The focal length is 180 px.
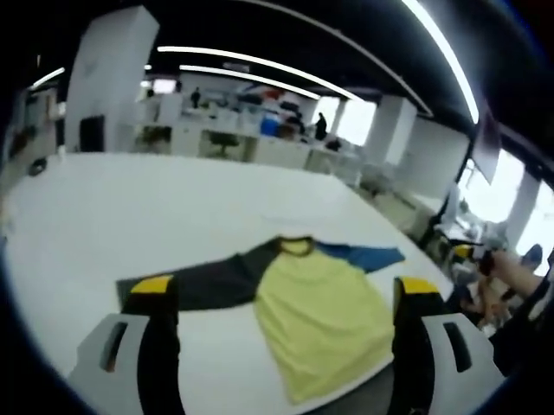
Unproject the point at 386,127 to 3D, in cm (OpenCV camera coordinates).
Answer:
(252.1, -183.2, 376.1)

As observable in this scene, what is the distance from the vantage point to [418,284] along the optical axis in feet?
0.263

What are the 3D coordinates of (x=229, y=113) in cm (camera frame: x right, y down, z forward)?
(-70.7, -115.2, 213.5)

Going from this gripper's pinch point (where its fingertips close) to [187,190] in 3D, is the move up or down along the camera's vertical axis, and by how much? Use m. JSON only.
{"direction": "up", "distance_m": 0.095}

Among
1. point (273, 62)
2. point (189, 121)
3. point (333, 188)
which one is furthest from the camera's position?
point (273, 62)

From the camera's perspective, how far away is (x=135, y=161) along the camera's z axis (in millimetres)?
745

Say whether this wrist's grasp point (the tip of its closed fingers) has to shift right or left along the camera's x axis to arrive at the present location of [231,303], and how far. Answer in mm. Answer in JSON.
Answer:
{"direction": "left", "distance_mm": 106}

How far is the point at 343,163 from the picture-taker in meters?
2.571

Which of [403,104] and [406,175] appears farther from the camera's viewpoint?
[406,175]

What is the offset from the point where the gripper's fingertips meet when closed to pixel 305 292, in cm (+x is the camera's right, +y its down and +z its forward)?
(5.3, 16.6, 27.5)

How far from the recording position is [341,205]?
37.50 inches

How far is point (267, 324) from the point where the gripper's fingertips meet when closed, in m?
0.265

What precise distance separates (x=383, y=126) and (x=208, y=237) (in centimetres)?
473.8

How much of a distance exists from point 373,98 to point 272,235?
606.6 cm

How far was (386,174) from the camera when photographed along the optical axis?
374.3cm

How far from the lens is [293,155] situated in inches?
103.40

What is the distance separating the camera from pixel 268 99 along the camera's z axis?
6.182 metres

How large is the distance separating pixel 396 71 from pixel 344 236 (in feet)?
12.812

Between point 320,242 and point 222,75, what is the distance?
7.060 meters

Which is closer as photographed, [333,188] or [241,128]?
[333,188]

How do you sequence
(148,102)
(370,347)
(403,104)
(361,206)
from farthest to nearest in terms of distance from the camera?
(403,104) → (148,102) → (361,206) → (370,347)

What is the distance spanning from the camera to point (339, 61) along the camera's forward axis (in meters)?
3.391

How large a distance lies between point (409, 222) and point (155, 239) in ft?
9.727

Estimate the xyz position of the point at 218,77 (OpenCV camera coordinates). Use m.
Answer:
(-2.373, -4.520, 5.252)

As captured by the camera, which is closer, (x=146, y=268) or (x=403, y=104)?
(x=146, y=268)

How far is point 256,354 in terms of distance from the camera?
0.802 feet

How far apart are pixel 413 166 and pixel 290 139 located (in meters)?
3.767
